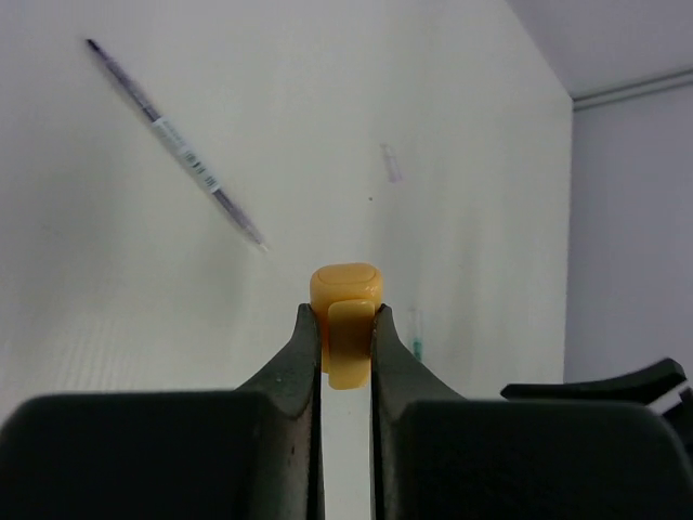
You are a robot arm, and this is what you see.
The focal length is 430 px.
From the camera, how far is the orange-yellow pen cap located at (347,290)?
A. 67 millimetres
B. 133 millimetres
B
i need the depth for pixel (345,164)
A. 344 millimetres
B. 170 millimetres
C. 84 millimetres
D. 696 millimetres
A
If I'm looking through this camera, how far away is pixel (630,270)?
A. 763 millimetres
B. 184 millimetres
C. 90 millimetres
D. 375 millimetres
A
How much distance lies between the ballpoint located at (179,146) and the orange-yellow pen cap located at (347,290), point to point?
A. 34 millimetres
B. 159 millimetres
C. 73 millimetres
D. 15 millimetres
B
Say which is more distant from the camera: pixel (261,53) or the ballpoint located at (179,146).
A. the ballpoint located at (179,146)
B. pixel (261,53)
B
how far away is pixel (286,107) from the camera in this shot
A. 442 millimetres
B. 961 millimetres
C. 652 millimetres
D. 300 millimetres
D
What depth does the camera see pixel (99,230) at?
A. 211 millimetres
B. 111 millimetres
A
